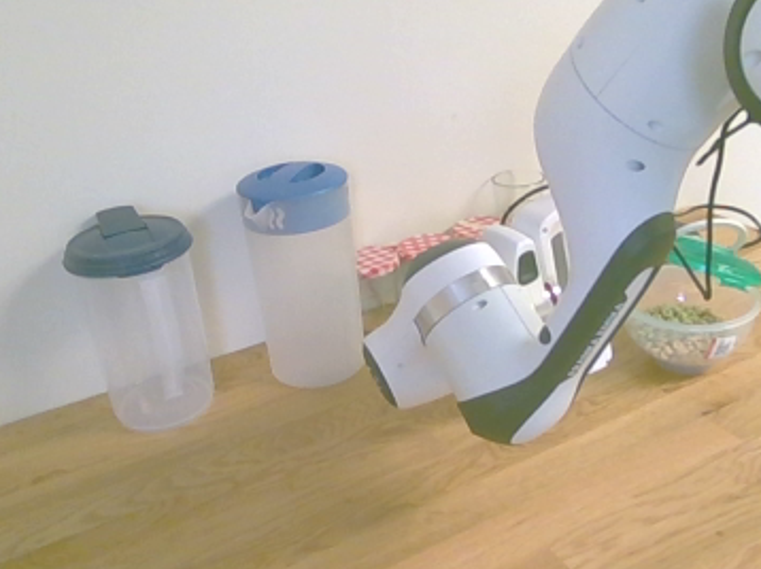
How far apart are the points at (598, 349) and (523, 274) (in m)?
0.171
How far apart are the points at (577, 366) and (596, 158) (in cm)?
17.6
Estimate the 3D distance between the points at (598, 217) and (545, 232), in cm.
25.2
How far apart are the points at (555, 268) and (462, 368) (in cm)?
19.4
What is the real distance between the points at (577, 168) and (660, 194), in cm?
5.9
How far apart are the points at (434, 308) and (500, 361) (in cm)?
7.3
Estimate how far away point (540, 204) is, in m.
0.822
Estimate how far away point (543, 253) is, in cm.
79.6
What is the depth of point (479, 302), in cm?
68.1
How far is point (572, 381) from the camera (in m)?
0.645
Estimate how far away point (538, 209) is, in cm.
81.6
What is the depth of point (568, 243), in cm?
56.4
